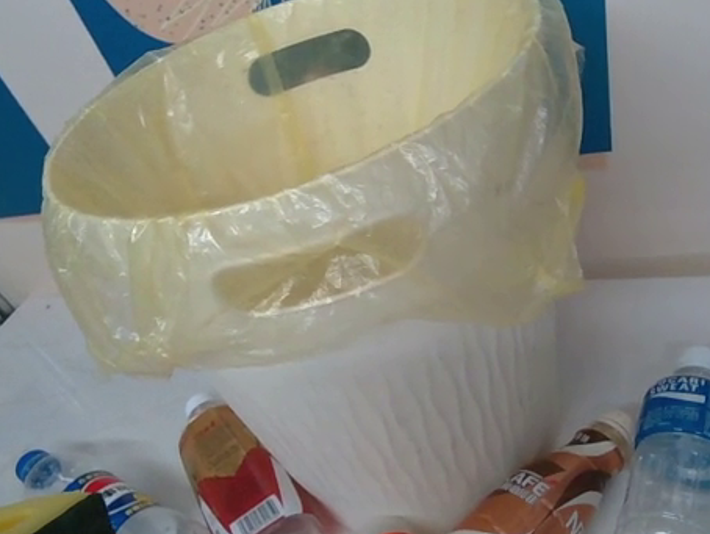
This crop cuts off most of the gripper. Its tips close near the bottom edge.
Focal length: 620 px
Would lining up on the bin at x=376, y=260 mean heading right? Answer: No.
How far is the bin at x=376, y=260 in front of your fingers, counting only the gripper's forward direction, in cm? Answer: 15
